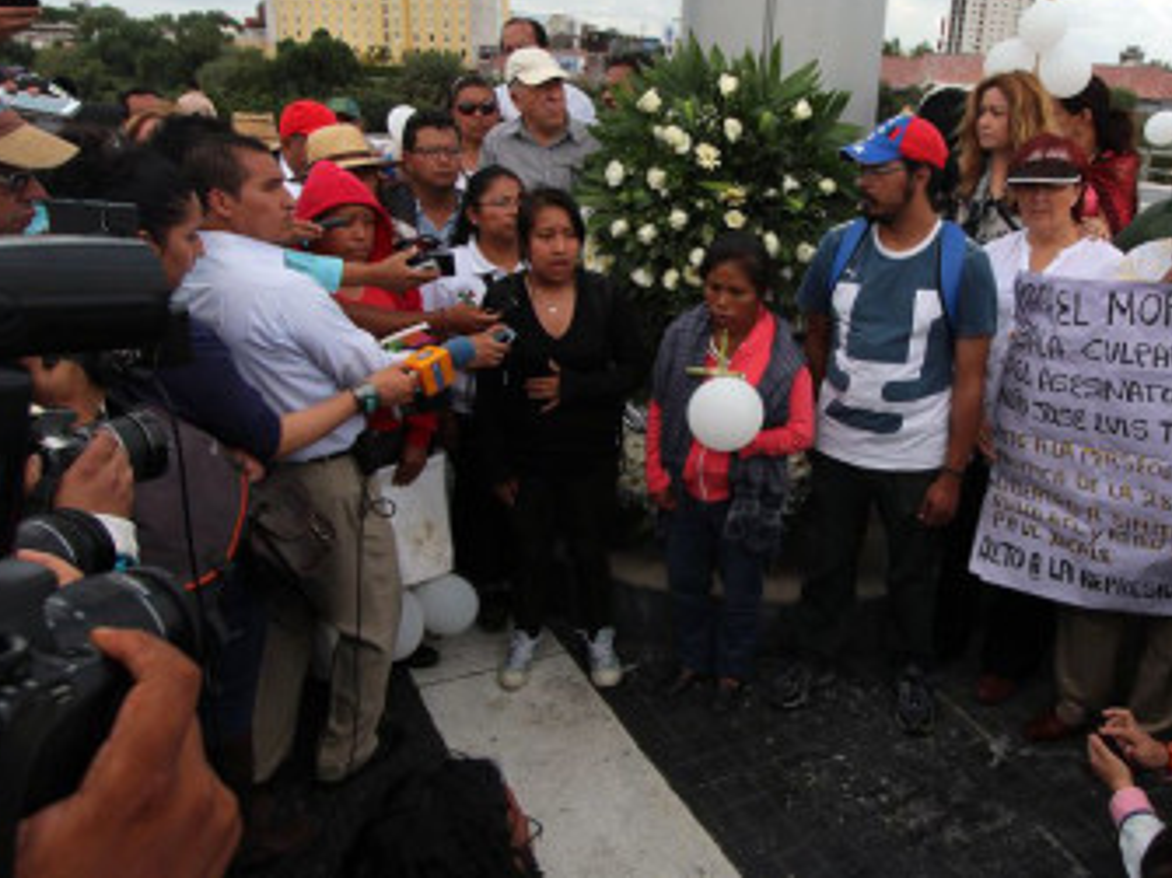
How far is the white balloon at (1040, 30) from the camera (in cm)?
433.2
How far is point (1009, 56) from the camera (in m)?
4.45
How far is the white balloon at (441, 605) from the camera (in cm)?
378.9
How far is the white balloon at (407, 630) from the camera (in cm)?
359.6
